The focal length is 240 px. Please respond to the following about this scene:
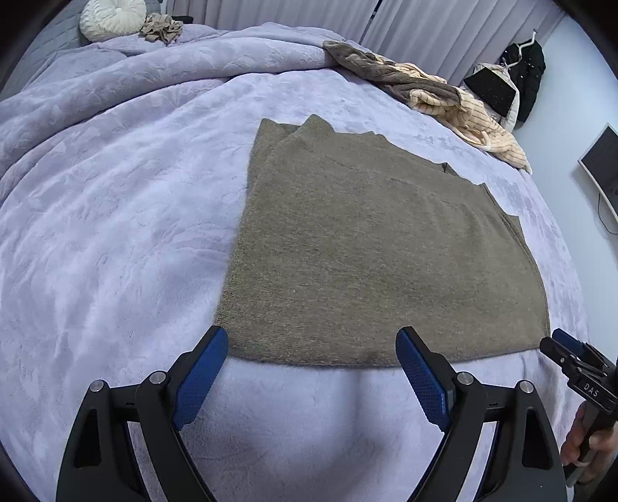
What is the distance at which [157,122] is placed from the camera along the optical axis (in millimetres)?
230

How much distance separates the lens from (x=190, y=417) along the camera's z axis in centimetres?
6.5

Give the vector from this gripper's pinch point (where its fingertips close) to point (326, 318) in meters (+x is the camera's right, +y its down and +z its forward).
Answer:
(0.011, 0.002, 0.028)

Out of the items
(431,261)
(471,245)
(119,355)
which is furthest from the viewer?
(471,245)

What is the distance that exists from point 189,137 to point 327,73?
1.485 ft

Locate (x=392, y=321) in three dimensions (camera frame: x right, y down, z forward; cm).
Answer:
(6.2, 4.3, 17.1)

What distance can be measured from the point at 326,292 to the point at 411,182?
0.21 metres

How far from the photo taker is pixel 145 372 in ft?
0.36

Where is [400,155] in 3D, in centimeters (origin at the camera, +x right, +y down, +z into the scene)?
(13.6, -16.6, 32.0)

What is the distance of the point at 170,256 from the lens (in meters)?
0.15

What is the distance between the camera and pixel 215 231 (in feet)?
0.58

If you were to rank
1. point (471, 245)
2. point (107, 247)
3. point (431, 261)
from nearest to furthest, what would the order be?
point (107, 247) → point (431, 261) → point (471, 245)

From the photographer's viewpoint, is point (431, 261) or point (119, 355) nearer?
point (119, 355)

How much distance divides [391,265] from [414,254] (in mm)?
33

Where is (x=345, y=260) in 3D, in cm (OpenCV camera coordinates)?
(2.6, -0.3, 18.3)

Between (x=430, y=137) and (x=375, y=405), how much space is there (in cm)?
46.6

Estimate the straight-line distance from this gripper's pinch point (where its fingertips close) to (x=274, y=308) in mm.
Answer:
33

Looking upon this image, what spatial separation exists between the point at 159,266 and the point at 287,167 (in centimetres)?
14.7

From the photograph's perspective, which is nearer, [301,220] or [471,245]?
[301,220]

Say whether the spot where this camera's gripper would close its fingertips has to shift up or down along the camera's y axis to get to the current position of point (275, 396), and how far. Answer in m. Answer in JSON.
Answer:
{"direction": "down", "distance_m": 0.046}

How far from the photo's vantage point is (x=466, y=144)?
0.47 meters

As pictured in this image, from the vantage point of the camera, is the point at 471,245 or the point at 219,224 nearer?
the point at 219,224

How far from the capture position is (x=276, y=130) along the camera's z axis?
25.5cm

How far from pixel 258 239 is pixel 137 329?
0.11 metres

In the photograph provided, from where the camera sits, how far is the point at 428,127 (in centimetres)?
40.5

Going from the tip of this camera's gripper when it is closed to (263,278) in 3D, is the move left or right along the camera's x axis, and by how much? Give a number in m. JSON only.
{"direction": "left", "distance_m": 0.032}

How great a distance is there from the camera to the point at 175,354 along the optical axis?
124 mm
